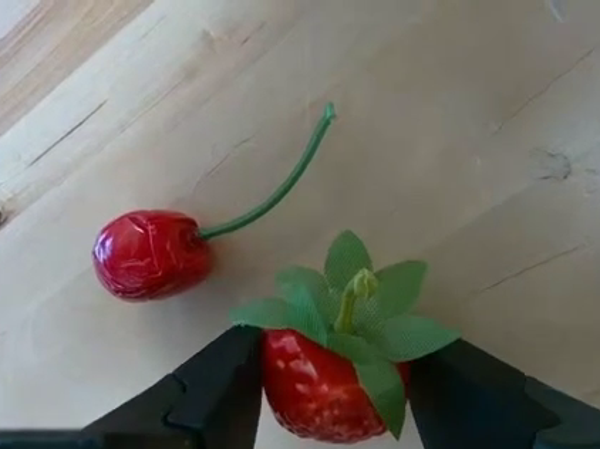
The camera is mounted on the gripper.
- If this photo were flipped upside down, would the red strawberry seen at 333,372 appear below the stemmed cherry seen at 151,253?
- No
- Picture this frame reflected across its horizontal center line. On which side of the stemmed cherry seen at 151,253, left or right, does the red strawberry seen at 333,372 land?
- Right
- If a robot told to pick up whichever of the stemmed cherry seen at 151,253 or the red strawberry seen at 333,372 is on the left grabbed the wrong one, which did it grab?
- The red strawberry
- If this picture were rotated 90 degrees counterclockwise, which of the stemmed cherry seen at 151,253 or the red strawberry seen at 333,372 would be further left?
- The stemmed cherry
